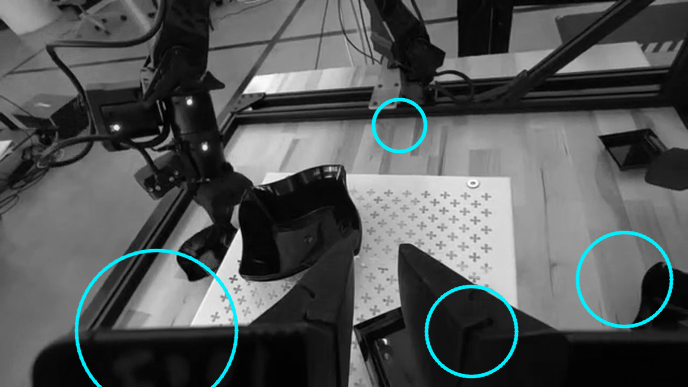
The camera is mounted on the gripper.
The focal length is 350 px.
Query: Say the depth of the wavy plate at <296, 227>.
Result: Roughly 29.4 cm
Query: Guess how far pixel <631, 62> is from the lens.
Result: Roughly 55.8 cm
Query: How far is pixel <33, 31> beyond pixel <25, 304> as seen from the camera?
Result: Roughly 257.6 cm
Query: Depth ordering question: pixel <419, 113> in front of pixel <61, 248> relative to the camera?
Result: Yes
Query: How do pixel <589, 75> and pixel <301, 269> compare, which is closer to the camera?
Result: Pixel <301, 269>
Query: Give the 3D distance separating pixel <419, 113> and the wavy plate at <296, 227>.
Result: Roughly 38.0 cm
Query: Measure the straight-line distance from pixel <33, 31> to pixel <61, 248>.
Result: Roughly 404.2 cm
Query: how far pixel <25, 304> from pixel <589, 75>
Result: Roughly 241.8 cm
